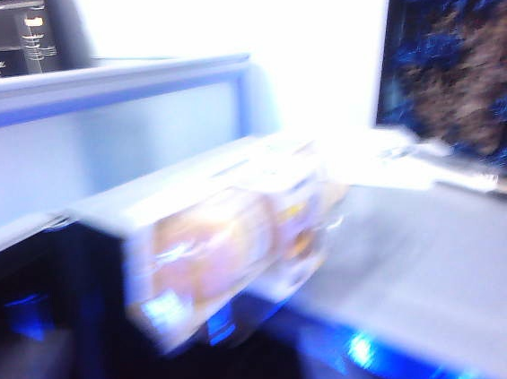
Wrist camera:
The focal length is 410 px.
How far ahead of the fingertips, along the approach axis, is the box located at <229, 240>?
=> That'd be 8.3 centimetres.
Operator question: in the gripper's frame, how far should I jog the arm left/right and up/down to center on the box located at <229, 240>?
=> The gripper should go 0.9 centimetres right and 4.7 centimetres down.
